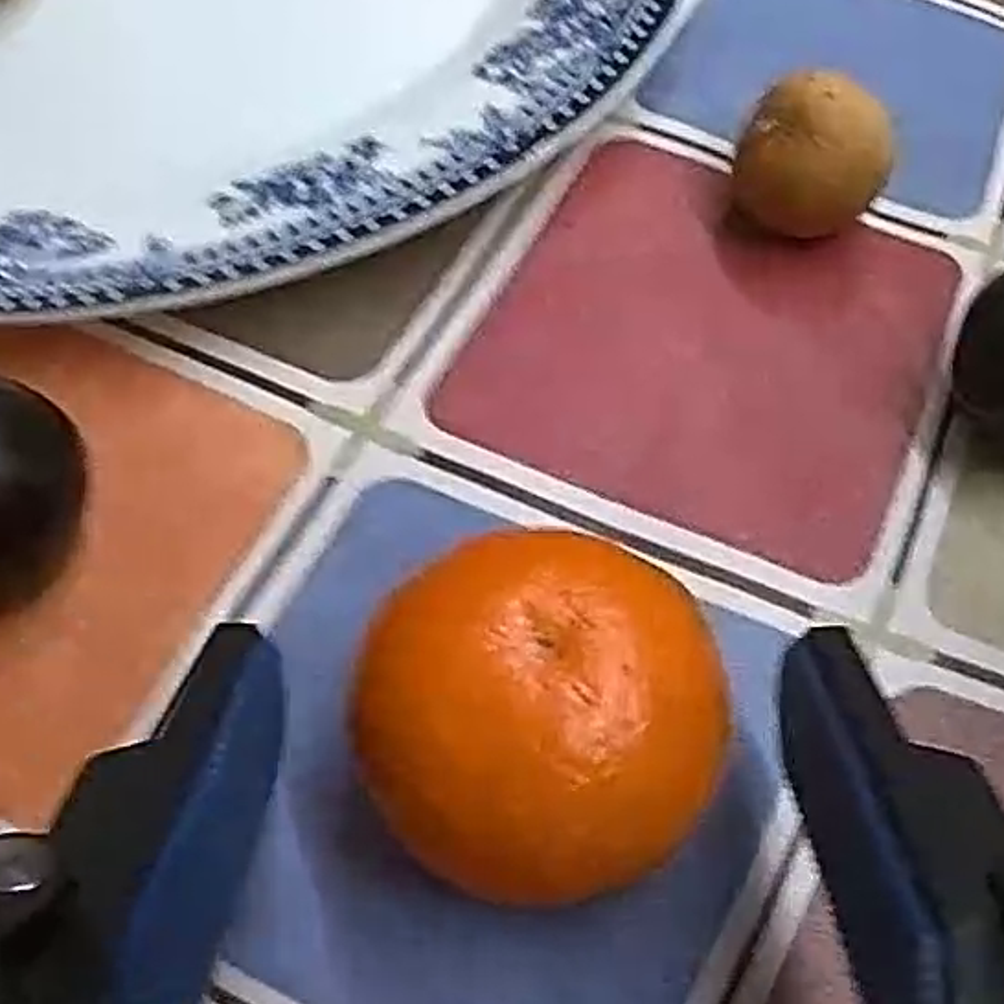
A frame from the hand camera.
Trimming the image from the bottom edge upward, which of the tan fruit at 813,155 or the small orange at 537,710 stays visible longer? the tan fruit
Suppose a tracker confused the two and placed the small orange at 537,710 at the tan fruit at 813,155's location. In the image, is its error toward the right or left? right
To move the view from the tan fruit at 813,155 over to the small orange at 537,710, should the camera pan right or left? left
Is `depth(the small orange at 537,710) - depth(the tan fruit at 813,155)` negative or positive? negative
